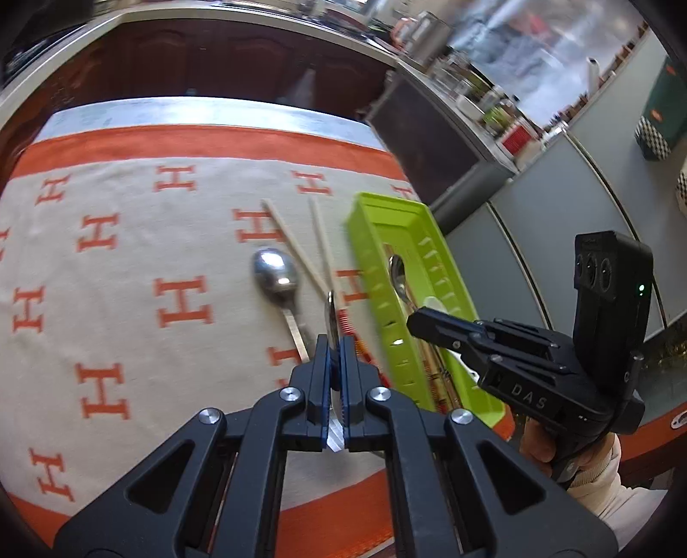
**Question:** I'm trying to figure out if the spot at pixel 345,128 or the spot at pixel 345,321 is closer to the camera. Which?
**Answer:** spot at pixel 345,321

**Question:** Along the viewing direction, how far away is the spot at pixel 293,271 in centimetres? A rough figure will do. Just the number.
**Answer:** 25

**Question:** Give the range difference of the spot at pixel 449,188 relative to the spot at pixel 323,357. (Unit: centimetres) A rough figure will do. Just the number.
**Answer:** 65

**Question:** How far away from the viewer does the spot at pixel 318,157 sit in centimetres? A rough figure will do. Just the number.
**Answer:** 37

**Question:** Guess how far the spot at pixel 249,155 is from the lens. (Unit: centimetres) A rough figure will do. Just the number.
**Answer:** 31

**Question:** Distance of the spot at pixel 345,321 relative to the spot at pixel 323,357 in centimetres? A rough figure will do. Just the number.
**Answer:** 15

**Question:** Calculate the distance from the spot at pixel 293,271 to the spot at pixel 249,155. (Unit: centimetres) A rough figure will do. Just the number.
**Answer:** 18

